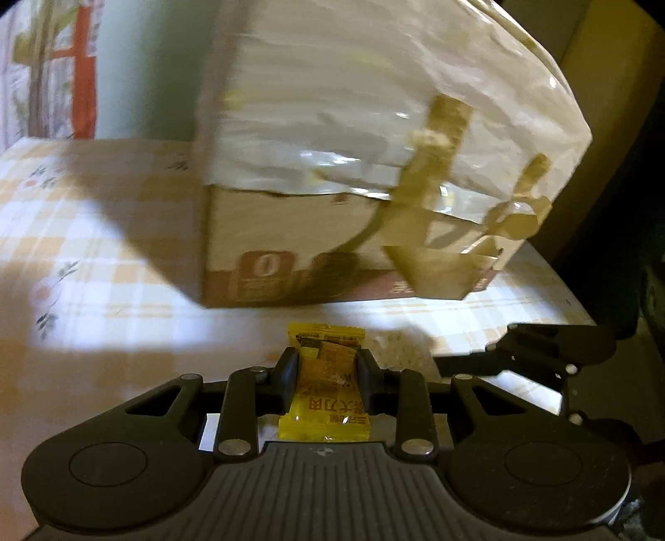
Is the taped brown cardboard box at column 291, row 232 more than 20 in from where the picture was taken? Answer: no
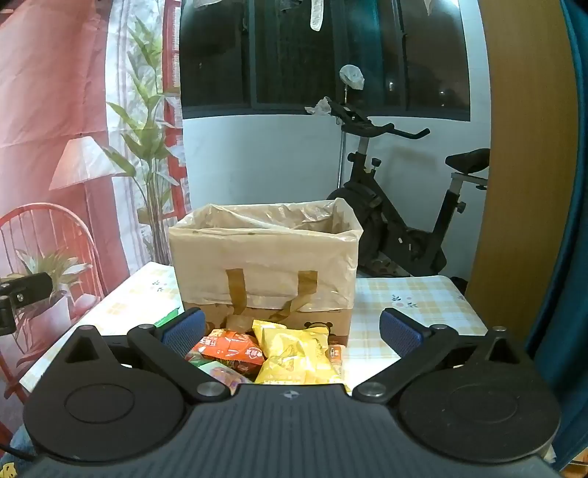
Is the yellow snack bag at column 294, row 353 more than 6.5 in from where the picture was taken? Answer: yes
